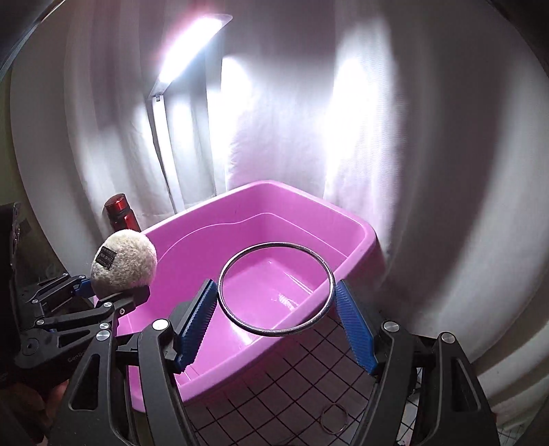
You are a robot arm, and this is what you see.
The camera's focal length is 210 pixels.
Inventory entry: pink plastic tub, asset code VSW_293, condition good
> From the camera, how far is point x=332, y=96? Give it in centimeters. Number only.
26.6
> Find the distance between the checked tabletop at x=299, y=391 and the camera. Give it in centimeters. Number only.
25.9
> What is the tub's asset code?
VSW_293
> In three-dimensional space, how far apart are the checked tabletop at x=299, y=391 and point x=238, y=154? Give it in centimeters. Number only.
40.5
> Of the two, point x=238, y=154 and point x=342, y=296, which one is farther back?
point x=238, y=154
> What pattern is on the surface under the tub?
A grid of dark lines
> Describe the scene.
A black gripper with blue pads is in front of a large pink tub, with a thin round ring between its fingers. A fuzzy pale ball and a red cylindrical object are on the left, and a bright lamp shines against pale curtains. The surface below has a grid of dark lines.
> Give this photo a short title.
Gripper and ring by a pink tub
